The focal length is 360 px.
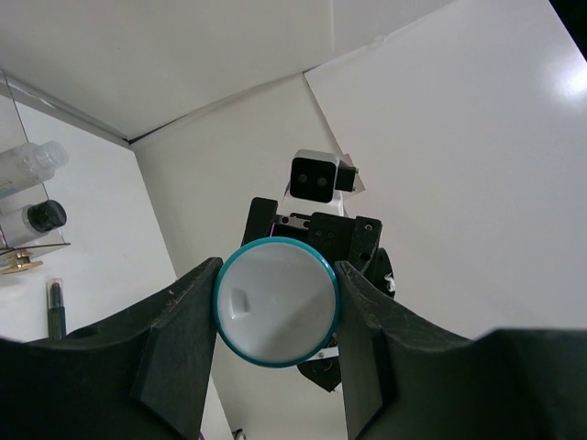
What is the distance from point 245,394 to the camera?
2.831 feet

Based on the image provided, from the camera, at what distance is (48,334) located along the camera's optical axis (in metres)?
0.414

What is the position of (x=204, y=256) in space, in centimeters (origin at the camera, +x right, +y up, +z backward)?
(-20.5, -7.4, -86.8)

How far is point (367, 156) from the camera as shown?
0.812 meters

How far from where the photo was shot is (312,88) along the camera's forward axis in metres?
0.834

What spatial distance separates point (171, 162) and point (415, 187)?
57.6cm

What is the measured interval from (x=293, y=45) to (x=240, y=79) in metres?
0.139

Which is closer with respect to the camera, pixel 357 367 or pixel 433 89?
pixel 357 367

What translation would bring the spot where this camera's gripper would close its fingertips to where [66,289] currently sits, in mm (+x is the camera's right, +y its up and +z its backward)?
(-289, -67, -318)

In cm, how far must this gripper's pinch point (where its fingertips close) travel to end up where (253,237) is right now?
13.4

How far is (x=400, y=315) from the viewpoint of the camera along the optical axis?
8.7 cm

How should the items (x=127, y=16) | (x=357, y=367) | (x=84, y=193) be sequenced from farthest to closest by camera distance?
1. (x=84, y=193)
2. (x=127, y=16)
3. (x=357, y=367)

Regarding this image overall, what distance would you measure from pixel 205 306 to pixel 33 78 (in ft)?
2.073

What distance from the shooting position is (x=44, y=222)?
1.167 ft

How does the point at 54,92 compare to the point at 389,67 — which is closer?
the point at 54,92

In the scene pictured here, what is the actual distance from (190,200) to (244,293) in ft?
2.590

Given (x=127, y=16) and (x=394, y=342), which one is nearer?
(x=394, y=342)

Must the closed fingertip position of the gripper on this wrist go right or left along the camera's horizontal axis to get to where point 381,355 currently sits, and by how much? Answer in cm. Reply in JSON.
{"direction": "right", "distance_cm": 2.2}

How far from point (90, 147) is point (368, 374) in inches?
27.96

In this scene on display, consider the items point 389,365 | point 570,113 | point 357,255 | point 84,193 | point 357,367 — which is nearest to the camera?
point 389,365

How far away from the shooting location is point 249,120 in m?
0.858

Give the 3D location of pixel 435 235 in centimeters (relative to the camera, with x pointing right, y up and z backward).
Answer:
(32.1, -2.1, -78.9)

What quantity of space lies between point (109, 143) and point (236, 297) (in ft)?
2.383

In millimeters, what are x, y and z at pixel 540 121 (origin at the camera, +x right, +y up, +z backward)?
(544, 225, -768)

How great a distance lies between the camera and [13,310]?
381mm

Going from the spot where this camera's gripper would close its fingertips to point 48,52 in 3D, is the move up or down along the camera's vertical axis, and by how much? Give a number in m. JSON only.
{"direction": "up", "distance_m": 0.269}

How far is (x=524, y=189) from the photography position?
76.9cm
